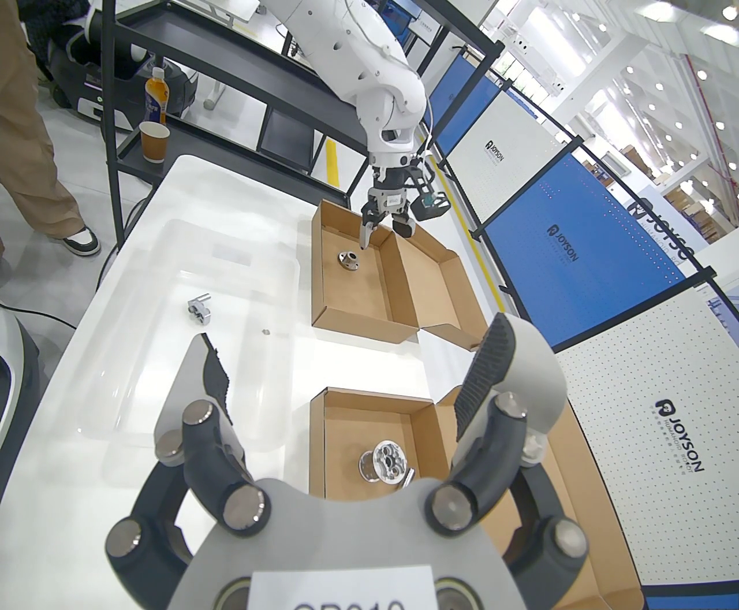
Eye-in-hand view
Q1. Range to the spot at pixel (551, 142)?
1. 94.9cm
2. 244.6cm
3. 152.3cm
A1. 2

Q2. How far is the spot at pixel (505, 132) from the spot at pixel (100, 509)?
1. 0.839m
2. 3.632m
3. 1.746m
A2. 2

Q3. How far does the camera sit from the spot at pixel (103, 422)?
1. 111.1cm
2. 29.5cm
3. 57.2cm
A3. 2

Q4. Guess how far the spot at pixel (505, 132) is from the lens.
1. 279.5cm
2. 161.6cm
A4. 1

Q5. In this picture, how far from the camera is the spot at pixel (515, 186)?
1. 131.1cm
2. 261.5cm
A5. 2

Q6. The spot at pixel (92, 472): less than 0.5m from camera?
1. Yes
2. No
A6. 1

